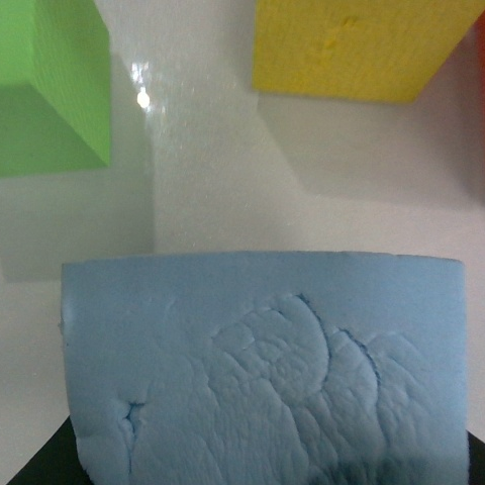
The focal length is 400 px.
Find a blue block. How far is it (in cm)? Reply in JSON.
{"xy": [263, 364], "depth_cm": 5.8}
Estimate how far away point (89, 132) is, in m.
0.141
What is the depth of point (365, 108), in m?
0.157
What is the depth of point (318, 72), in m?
0.140
